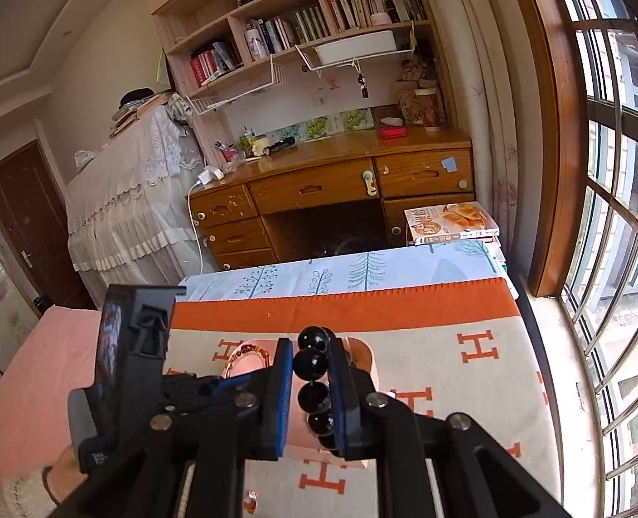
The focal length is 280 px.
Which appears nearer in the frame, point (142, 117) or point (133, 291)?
point (133, 291)

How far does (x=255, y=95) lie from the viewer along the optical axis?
129.8cm

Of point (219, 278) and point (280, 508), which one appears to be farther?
point (219, 278)

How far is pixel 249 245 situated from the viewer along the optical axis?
122.9 cm

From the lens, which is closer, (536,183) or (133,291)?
(133,291)

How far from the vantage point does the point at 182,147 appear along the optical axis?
1207mm

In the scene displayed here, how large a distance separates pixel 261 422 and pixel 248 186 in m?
1.067

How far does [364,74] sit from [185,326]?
4.319 ft

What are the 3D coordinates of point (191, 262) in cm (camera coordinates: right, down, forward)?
(-63.9, 1.4, 129.5)

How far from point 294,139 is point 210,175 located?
0.492 meters

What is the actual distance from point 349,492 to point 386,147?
915mm

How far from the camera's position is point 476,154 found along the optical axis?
0.749 meters

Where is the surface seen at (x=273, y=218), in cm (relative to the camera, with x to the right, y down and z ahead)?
(-19.8, -17.9, 118.4)

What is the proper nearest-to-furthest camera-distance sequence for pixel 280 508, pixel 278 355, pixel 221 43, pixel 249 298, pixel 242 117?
pixel 278 355 < pixel 280 508 < pixel 249 298 < pixel 221 43 < pixel 242 117

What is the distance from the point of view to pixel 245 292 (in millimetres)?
508

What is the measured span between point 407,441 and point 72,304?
347.0 centimetres

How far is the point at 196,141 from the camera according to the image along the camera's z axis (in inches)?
49.97

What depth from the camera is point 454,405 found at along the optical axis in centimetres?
23.2

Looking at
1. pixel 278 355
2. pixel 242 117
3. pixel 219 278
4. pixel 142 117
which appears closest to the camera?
pixel 278 355

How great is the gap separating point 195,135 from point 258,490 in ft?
4.842

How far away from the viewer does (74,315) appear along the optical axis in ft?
3.164

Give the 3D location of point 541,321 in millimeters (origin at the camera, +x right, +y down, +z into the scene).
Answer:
(674, 176, 620)

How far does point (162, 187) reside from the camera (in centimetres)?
118.6
